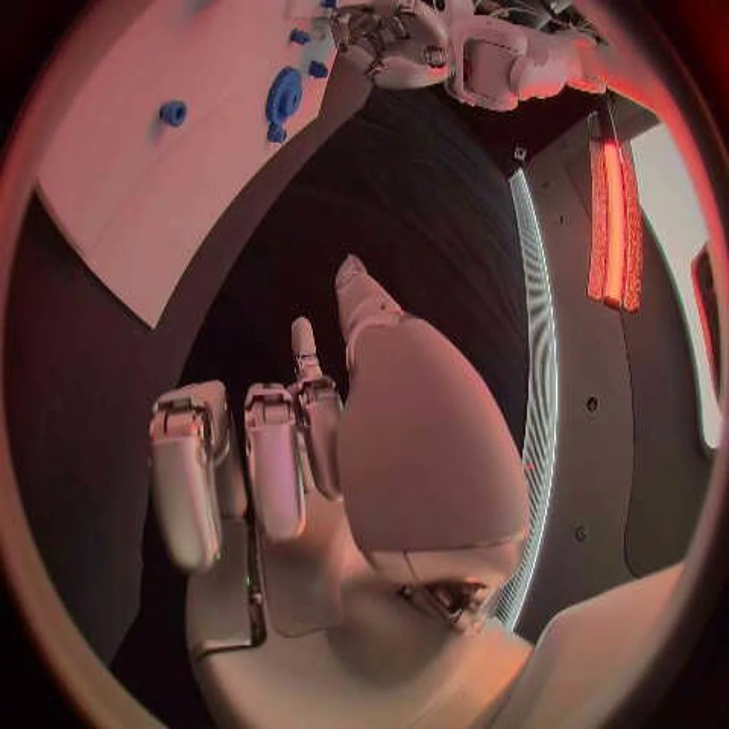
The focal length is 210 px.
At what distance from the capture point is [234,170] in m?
0.173

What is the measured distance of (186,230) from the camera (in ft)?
0.479

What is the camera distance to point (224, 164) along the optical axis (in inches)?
5.88

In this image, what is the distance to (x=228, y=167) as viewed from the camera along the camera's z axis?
16.0 cm

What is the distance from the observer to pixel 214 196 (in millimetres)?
165
